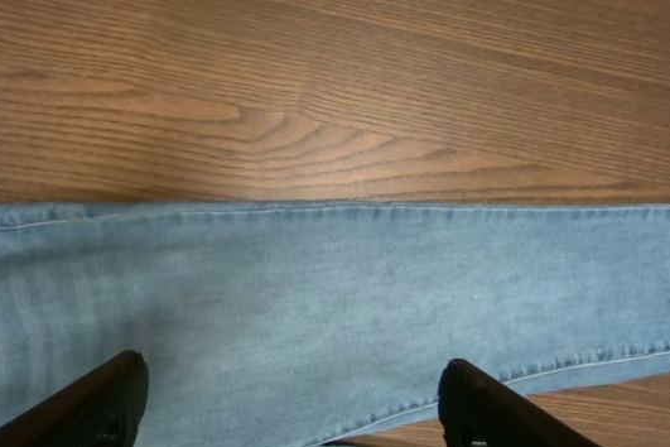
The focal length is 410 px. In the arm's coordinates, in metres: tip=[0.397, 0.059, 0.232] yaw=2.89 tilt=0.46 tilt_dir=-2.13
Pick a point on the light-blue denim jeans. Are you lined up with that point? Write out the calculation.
Light-blue denim jeans: pixel (297, 309)
Where the gripper would land: (251, 265)
Offset right in the picture ≈ 0.038 m
Offset up in the picture ≈ -0.037 m
Picture right, in the arm's axes = (cos(yaw), sin(yaw)) = (cos(2.89), sin(2.89)) = (-0.969, 0.249)
Picture up, in the arm's axes = (-sin(yaw), cos(yaw)) = (-0.249, -0.969)
Move = offset right × picture right + offset up × picture up = 0.038 × (-0.969, 0.249) + (-0.037) × (-0.249, -0.969) = (-0.028, 0.045) m
Goal = tip + move = (0.397, 0.059) + (-0.028, 0.045) = (0.369, 0.104) m
Distance to move = √((-0.028)² + 0.045²) = 0.053 m
Lined up (within 0.02 m)? 0.053 ≥ 0.02, so no
